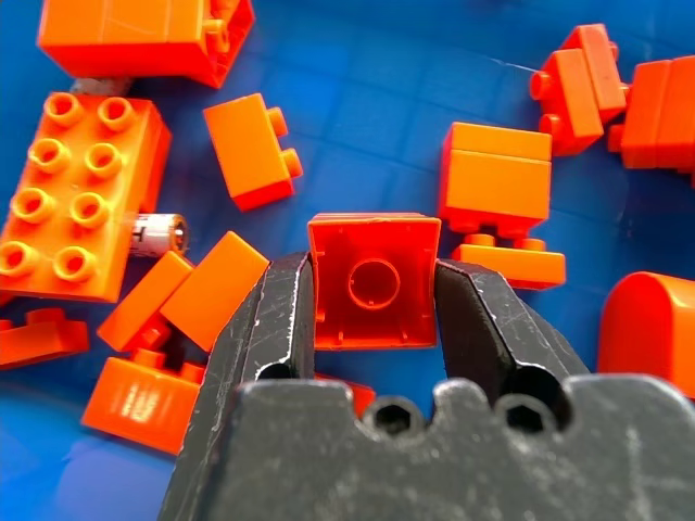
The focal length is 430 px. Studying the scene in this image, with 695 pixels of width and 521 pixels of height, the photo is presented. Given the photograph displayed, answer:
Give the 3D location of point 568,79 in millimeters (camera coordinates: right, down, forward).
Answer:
(70, -56, 130)

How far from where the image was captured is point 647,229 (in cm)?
13.6

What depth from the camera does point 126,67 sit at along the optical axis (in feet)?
0.41

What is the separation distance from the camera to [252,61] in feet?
0.48

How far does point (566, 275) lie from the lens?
0.433ft

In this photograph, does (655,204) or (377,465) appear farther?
(655,204)

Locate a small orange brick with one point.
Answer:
(376, 279)

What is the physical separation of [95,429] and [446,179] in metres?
0.12

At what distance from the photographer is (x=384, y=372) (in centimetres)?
12.4

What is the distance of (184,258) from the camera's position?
0.13 metres

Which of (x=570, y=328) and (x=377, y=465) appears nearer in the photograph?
(x=377, y=465)

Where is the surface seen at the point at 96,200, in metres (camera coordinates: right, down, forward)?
(-0.064, -0.016, 0.110)

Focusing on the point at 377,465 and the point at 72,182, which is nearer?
the point at 377,465

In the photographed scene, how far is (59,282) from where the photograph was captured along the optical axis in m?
0.10

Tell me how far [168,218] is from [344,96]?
7.1 cm

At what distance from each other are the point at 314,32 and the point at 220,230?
7.9 centimetres

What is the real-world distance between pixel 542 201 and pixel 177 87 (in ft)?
0.40

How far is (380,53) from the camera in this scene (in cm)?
14.9
